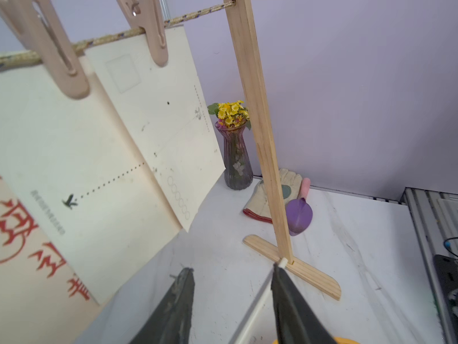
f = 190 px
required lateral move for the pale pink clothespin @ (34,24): Left
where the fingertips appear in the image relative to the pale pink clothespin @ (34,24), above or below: Below
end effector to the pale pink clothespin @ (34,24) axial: 0.041 metres
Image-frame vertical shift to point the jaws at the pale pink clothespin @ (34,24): Up
